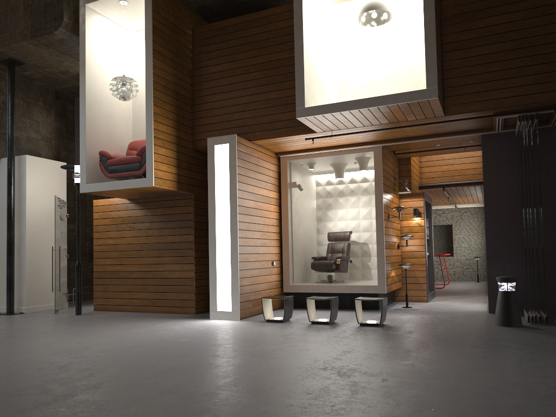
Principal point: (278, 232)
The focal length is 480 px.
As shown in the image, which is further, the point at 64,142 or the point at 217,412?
the point at 64,142

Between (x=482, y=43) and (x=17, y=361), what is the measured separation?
286 inches

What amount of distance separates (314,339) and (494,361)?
7.07ft

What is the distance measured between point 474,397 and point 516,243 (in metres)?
5.26

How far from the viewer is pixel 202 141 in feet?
29.1

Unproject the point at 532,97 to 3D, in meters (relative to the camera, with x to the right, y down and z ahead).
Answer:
(3.54, -1.87, 6.67)

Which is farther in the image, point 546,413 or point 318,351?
point 318,351

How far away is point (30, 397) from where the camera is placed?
3.71 metres

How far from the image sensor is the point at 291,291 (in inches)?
370

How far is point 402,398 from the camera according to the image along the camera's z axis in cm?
347

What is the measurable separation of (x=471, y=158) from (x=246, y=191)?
19.0 ft

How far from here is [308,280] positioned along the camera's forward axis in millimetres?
10343

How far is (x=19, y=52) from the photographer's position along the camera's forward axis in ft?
30.6

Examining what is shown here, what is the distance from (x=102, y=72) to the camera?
890 centimetres

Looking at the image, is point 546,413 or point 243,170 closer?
point 546,413

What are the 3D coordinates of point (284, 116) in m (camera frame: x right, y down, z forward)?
(0.11, -1.98, 8.20)

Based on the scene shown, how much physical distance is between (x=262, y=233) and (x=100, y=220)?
3.48 meters

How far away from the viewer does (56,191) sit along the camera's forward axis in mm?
10433

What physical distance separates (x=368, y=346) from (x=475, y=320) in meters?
2.70

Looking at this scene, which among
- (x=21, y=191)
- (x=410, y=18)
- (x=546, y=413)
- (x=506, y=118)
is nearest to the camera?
(x=546, y=413)

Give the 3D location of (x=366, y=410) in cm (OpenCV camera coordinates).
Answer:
(59, 119, 322)

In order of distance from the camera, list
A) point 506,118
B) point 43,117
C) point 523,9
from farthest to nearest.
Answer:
point 43,117 > point 506,118 > point 523,9

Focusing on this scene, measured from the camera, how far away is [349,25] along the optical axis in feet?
28.2
